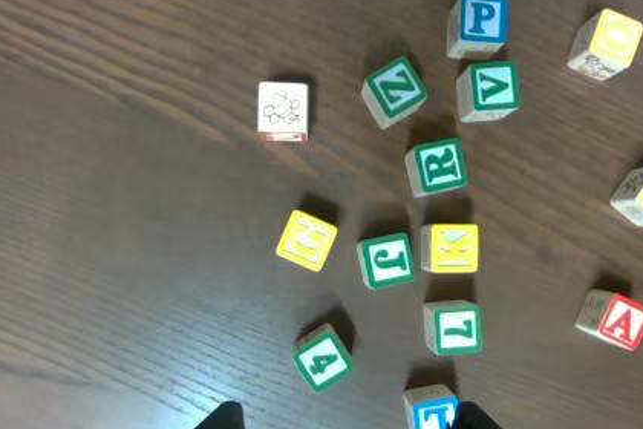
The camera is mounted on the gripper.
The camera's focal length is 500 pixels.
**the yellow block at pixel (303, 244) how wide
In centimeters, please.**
3.0 cm

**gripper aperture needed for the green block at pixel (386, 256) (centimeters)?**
3.2 cm

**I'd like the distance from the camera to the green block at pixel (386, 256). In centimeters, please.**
31.0 cm

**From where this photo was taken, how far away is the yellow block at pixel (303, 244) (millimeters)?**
306 mm

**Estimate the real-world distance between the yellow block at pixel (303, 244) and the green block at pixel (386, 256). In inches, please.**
2.0 in

